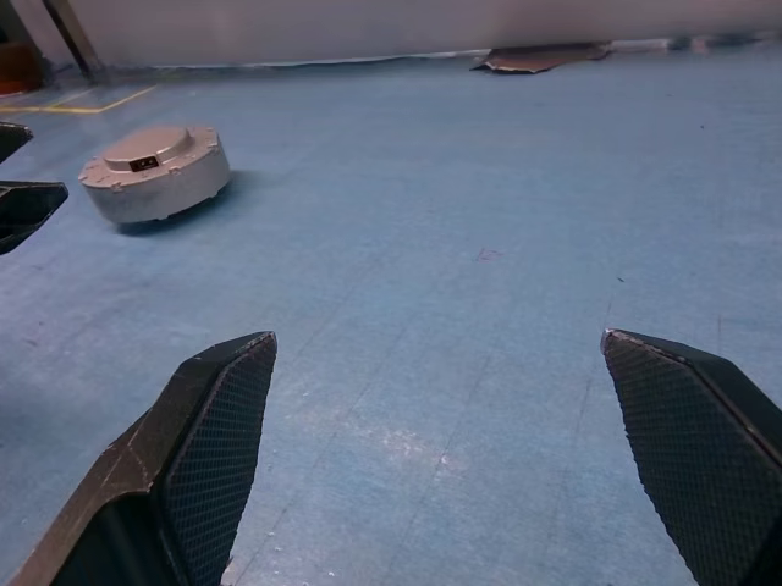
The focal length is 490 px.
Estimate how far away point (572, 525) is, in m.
0.15
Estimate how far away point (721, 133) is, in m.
0.32
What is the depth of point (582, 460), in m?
0.16
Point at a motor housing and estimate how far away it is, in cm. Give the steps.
Position in the image: (160, 188)
Edge pixels: (92, 200), (221, 144)
Apparent size = sqrt((221 - 92)^2 + (200 - 144)^2) = 141 px
Real size ≈ 9.7 cm
Distance = focal length * real size / apparent size = 490 * 9.7 / 141 = 33.7 cm
